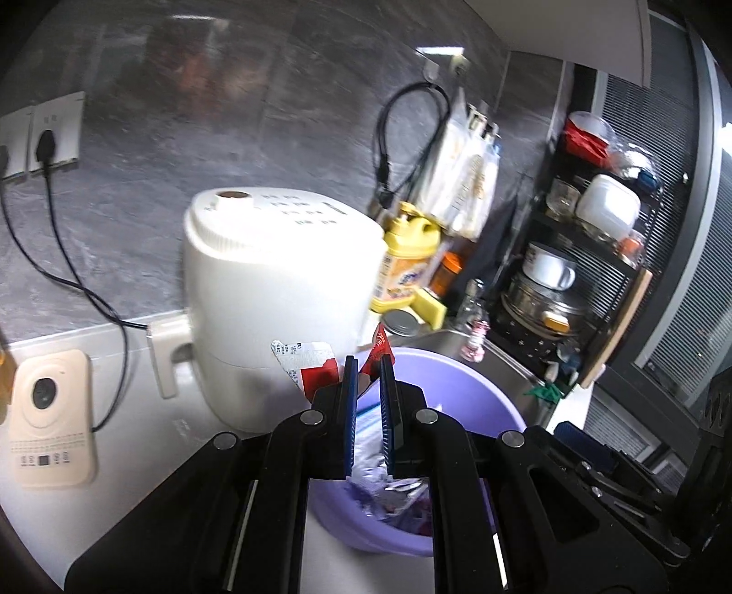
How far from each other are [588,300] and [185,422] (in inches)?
37.25

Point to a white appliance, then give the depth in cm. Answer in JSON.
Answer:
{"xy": [274, 283], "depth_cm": 20.8}

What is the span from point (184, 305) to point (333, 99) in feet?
1.316

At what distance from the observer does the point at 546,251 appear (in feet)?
1.864

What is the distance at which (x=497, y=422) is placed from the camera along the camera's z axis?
23.2 centimetres

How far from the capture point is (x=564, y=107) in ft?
1.568

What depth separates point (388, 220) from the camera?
56.7cm

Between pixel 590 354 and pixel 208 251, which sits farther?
pixel 590 354

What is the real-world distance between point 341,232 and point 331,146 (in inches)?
9.52

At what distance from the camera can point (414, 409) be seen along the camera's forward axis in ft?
0.294

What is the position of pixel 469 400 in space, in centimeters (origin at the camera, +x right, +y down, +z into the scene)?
(10.7, 11.0, 26.2)

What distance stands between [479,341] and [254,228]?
1.504ft

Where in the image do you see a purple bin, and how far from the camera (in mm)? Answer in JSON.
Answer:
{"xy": [462, 384], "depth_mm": 266}

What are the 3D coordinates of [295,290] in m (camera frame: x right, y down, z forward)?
(-0.056, -0.003, 0.222)

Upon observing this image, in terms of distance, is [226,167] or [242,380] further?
[226,167]

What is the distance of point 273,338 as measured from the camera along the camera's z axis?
233 millimetres

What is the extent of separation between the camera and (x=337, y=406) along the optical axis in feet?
0.302

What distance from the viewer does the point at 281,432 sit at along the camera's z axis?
0.243 ft

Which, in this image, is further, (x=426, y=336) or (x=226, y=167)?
(x=426, y=336)
